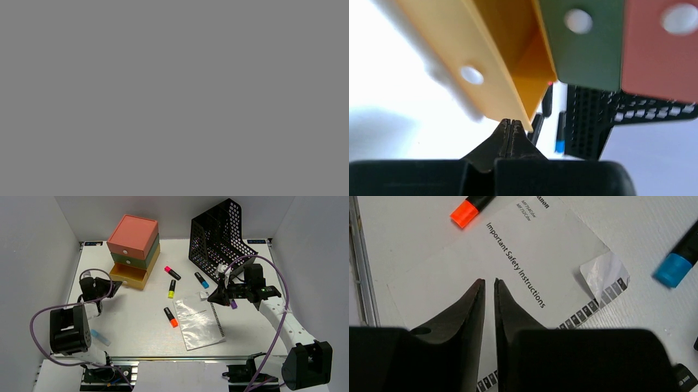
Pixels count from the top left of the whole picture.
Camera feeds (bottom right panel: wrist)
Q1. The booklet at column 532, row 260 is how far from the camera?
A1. 31.4 cm

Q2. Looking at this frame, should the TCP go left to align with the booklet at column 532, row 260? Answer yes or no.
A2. no

